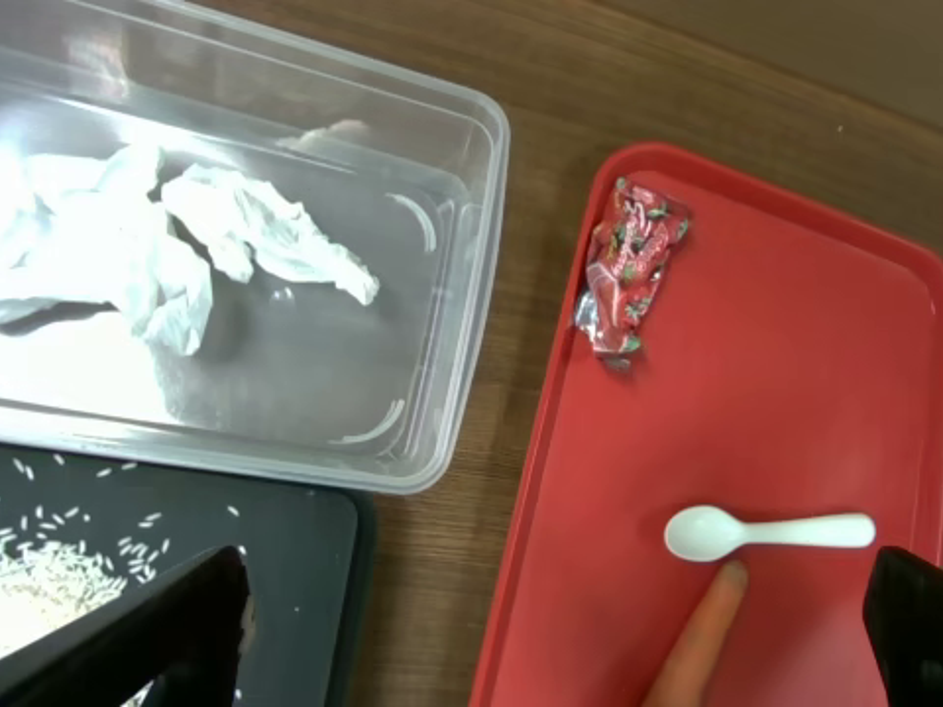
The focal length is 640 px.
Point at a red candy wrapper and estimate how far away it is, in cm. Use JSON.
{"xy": [637, 234], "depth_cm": 40.3}
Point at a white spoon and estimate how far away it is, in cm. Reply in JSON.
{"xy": [708, 533], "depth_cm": 38.6}
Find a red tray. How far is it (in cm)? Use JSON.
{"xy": [773, 419], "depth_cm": 42.7}
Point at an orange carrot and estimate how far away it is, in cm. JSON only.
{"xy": [708, 621], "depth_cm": 37.3}
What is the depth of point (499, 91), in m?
0.410
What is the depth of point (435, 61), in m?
0.400
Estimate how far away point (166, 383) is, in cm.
32.6
